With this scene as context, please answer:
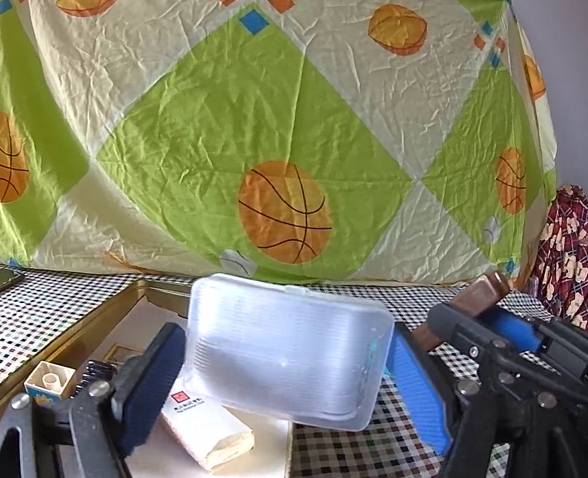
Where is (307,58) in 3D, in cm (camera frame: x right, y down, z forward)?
(2.3, -28.8, 42.1)

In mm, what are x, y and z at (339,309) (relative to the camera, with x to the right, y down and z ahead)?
(17, 26, 107)

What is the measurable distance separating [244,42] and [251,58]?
0.098ft

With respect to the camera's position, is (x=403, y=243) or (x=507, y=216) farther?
(x=507, y=216)

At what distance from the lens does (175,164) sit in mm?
409

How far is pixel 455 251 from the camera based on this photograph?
570 millimetres

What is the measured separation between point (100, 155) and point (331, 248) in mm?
405

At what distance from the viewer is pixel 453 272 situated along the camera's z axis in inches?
22.81

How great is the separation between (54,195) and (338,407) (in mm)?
509

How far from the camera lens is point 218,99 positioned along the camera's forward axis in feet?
1.316

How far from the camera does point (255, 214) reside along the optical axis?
45.5 centimetres

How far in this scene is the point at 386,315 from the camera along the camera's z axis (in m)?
0.107

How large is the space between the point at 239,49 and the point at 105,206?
1.061 ft

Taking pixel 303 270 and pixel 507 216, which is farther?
pixel 507 216

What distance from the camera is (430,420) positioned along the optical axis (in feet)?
0.223

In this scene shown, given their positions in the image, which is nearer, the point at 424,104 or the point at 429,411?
the point at 429,411

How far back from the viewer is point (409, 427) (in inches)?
8.33
